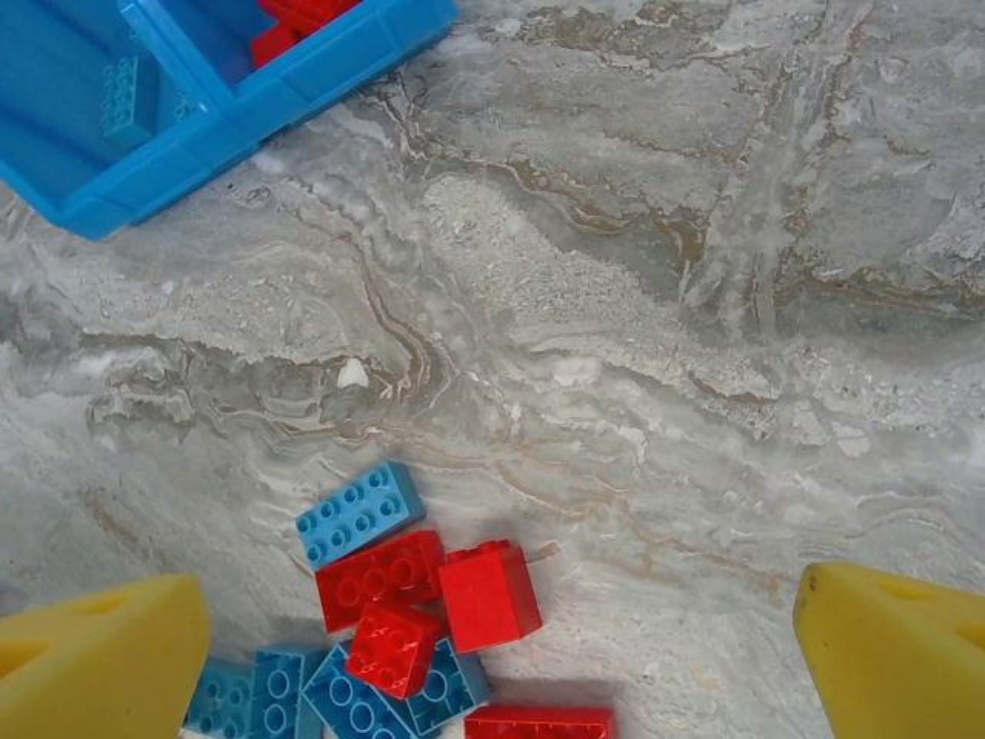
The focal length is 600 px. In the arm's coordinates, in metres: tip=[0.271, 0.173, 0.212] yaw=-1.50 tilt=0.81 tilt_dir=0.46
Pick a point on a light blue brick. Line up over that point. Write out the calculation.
Light blue brick: pixel (217, 715)
Where the gripper would land: (666, 564)
Offset right in the picture ≈ -0.232 m
Offset up in the picture ≈ -0.073 m
Picture right, in the arm's axes = (cos(yaw), sin(yaw)) = (cos(-1.50), sin(-1.50)) = (0.071, -0.997)
Picture up, in the arm's axes = (-sin(yaw), cos(yaw)) = (0.997, 0.071)
Move = offset right * picture right + offset up * picture up = -0.232 * (0.071, -0.997) + (-0.073) * (0.997, 0.071) = (-0.089, 0.226) m
Goal = tip + move = (0.271, 0.173) + (-0.089, 0.226) = (0.182, 0.399) m
Length of the move = sqrt((-0.089)^2 + 0.226^2) = 0.243 m
Lined up before moving (within 0.02 m)? 0.243 >= 0.02, so no
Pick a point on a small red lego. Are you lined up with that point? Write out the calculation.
Small red lego: pixel (490, 601)
Where the gripper would land: (666, 564)
Offset right in the picture ≈ -0.072 m
Offset up in the picture ≈ -0.014 m
Picture right, in the arm's axes = (cos(yaw), sin(yaw)) = (cos(-1.50), sin(-1.50)) = (0.071, -0.997)
Picture up, in the arm's axes = (-sin(yaw), cos(yaw)) = (0.997, 0.071)
Move = offset right * picture right + offset up * picture up = -0.072 * (0.071, -0.997) + (-0.014) * (0.997, 0.071) = (-0.019, 0.071) m
Goal = tip + move = (0.271, 0.173) + (-0.019, 0.071) = (0.252, 0.244) m
Length of the move = sqrt((-0.019)^2 + 0.071^2) = 0.073 m
Lined up (within 0.02 m)? 0.073 >= 0.02, so no
